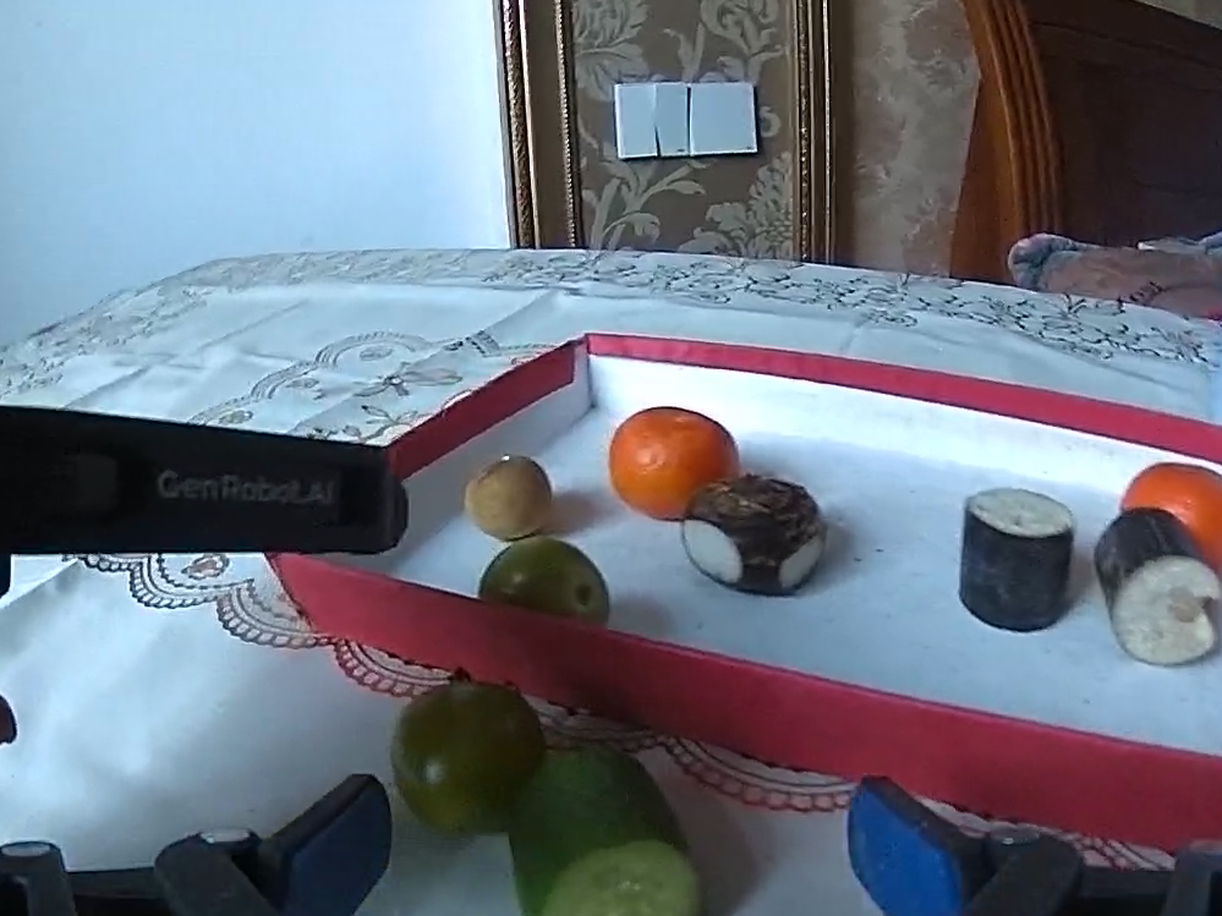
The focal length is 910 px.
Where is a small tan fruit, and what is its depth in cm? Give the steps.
Position in the image: (507, 498)
Endpoints: (471, 519), (548, 480)
Apparent size = √((548 - 471)² + (519 - 480)²) = 86 px
Actual size ≈ 2.8 cm
Depth = focal length × actual size / apparent size = 910 × 2.8 / 86 = 29.6 cm
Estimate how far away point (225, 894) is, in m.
0.077
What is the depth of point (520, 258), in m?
0.702
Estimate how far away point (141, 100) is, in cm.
87.1
